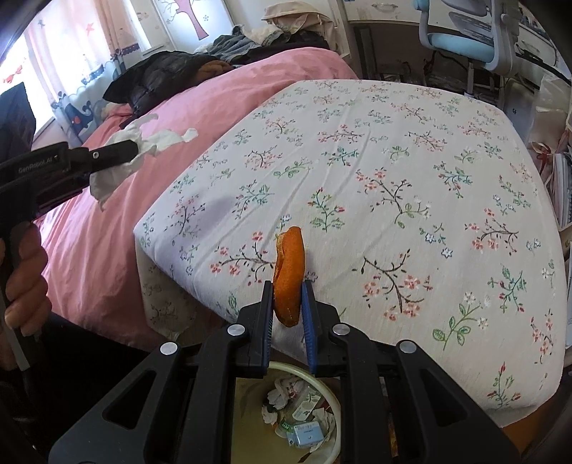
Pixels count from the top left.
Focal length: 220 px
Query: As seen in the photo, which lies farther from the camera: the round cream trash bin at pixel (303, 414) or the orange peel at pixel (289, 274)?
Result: The round cream trash bin
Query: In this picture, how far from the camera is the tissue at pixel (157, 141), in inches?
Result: 6.1 in
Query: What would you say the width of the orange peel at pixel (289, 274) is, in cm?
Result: 1.8 cm
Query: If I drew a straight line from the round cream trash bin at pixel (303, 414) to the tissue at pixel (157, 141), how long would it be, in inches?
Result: 20.0 in
